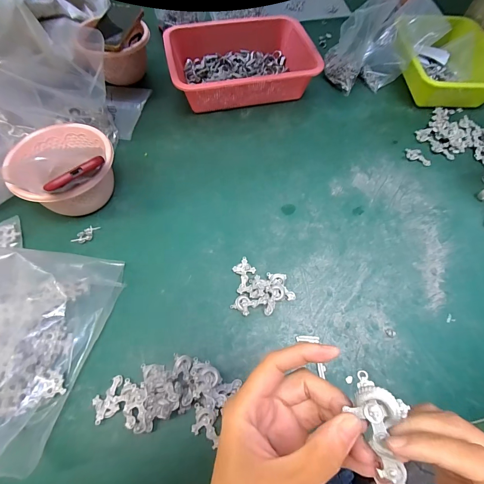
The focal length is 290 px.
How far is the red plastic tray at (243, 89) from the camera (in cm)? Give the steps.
Edges: (169, 75), (321, 55)
Real size ≈ 33.7 cm
Size in the image = √((321 − 169)² + (75 − 55)²) = 153 px
Distance from the camera = focal length × real size / size in the image = 290 × 33.7 / 153 = 63.9 cm
